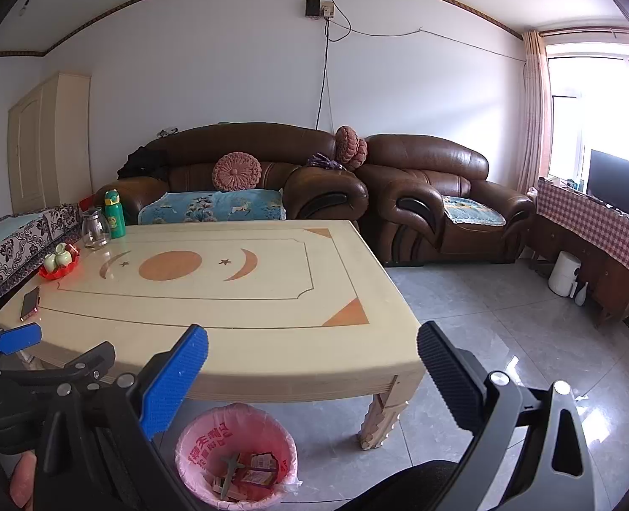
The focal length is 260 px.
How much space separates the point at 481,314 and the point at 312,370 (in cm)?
127.2

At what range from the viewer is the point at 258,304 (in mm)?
563

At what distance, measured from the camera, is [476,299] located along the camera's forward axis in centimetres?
137.2

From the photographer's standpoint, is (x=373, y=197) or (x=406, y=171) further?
(x=406, y=171)

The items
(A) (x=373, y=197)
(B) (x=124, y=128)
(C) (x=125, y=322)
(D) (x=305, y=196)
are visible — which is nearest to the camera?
(C) (x=125, y=322)

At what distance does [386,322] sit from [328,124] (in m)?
1.986

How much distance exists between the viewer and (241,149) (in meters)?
1.814

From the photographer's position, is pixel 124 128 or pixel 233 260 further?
pixel 124 128

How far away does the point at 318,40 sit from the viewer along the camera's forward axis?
170.5cm

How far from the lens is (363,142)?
1939mm

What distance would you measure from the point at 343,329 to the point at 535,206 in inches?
87.68

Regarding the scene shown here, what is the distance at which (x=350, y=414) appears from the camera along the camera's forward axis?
2.479ft

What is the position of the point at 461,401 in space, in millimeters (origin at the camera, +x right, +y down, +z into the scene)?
(57, 57, 77)

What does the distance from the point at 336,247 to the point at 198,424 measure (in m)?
0.657

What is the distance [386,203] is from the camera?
58.80 inches

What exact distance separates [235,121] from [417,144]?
62.52 inches

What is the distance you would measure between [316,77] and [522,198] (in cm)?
200.2

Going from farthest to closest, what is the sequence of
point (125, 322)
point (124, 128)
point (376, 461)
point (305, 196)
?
point (124, 128) > point (305, 196) > point (376, 461) > point (125, 322)

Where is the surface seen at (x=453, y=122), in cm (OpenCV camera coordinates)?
(139.1, -132.5, 207.7)

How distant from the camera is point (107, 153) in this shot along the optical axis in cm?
190.2

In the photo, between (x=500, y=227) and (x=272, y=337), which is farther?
(x=500, y=227)

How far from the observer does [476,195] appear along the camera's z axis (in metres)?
1.961

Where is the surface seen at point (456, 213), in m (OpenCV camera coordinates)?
(0.955, -0.280, 1.551)
